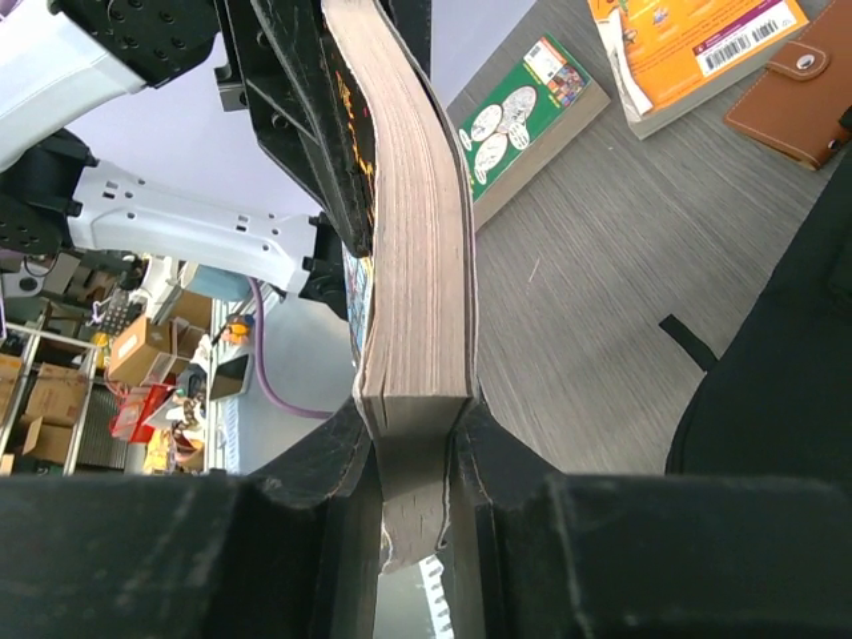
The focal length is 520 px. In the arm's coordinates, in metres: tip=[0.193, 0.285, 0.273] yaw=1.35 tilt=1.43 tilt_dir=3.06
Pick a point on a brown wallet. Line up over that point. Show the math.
Brown wallet: at (791, 112)
Going straight down, the gripper lands at: (732, 496)
Gap right in the picture: about 0.102 m
Gap up in the picture: about 0.227 m
Picture right, in the arm's axes = (cos(yaw), sin(yaw)) = (cos(1.35), sin(1.35)) = (0.219, 0.976)
Picture up, in the arm's axes = (-sin(yaw), cos(yaw)) = (-0.976, 0.219)
Move = gap right * picture right + gap up * picture up = 0.102 * (0.219, 0.976) + 0.227 * (-0.976, 0.219) = (-0.199, 0.149) m
Target = tip + move = (0.193, 0.285) + (-0.199, 0.149) = (-0.006, 0.434) m
Distance to move = sqrt((-0.199)^2 + 0.149^2) = 0.249 m
Lined up to begin with (within 0.02 m)? 0.249 >= 0.02, so no
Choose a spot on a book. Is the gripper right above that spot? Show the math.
Book: at (549, 99)
Going straight down, the gripper lands at: (732, 496)
Gap right in the picture: about -0.058 m
Gap up in the picture: about 0.370 m
Picture right, in the arm's axes = (cos(yaw), sin(yaw)) = (cos(1.35), sin(1.35)) = (0.219, 0.976)
Picture up, in the arm's axes = (-sin(yaw), cos(yaw)) = (-0.976, 0.219)
Move = gap right * picture right + gap up * picture up = -0.058 * (0.219, 0.976) + 0.370 * (-0.976, 0.219) = (-0.374, 0.024) m
Target = tip + move = (0.193, 0.285) + (-0.374, 0.024) = (-0.181, 0.309) m
Distance to move = sqrt((-0.374)^2 + 0.024^2) = 0.375 m
Lined up (within 0.02 m)? 0.375 >= 0.02, so no
